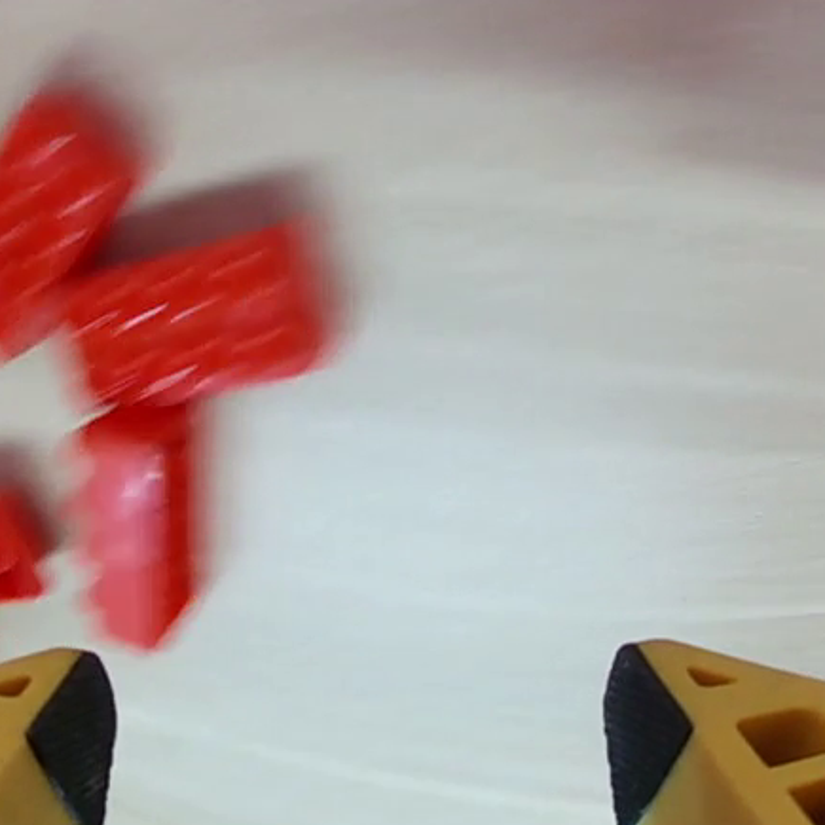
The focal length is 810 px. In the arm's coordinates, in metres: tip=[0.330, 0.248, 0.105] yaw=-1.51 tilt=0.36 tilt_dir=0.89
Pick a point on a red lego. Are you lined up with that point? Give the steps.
Red lego: at (61, 175)
Going straight down, the gripper lands at: (470, 414)
Gap right in the picture ~ -0.090 m
Gap up in the picture ~ 0.057 m
Picture right, in the arm's axes = (cos(yaw), sin(yaw)) = (cos(-1.51), sin(-1.51)) = (0.061, -0.998)
Picture up, in the arm's axes = (-sin(yaw), cos(yaw)) = (0.998, 0.061)
Move = gap right * picture right + gap up * picture up = -0.090 * (0.061, -0.998) + 0.057 * (0.998, 0.061) = (0.051, 0.093) m
Target = tip + move = (0.330, 0.248) + (0.051, 0.093) = (0.381, 0.341) m
Length of the move = sqrt(0.051**2 + 0.093**2) = 0.106 m
Lined up (within 0.02 m)? 0.106 >= 0.02, so no
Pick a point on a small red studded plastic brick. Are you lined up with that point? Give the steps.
Small red studded plastic brick: at (215, 319)
Going straight down, the gripper lands at: (470, 414)
Gap right in the picture ~ -0.053 m
Gap up in the picture ~ 0.025 m
Picture right, in the arm's axes = (cos(yaw), sin(yaw)) = (cos(-1.51), sin(-1.51)) = (0.061, -0.998)
Picture up, in the arm's axes = (-sin(yaw), cos(yaw)) = (0.998, 0.061)
Move = gap right * picture right + gap up * picture up = -0.053 * (0.061, -0.998) + 0.025 * (0.998, 0.061) = (0.022, 0.054) m
Target = tip + move = (0.330, 0.248) + (0.022, 0.054) = (0.352, 0.302) m
Length of the move = sqrt(0.022**2 + 0.054**2) = 0.058 m
Lined up (within 0.02 m)? 0.058 >= 0.02, so no
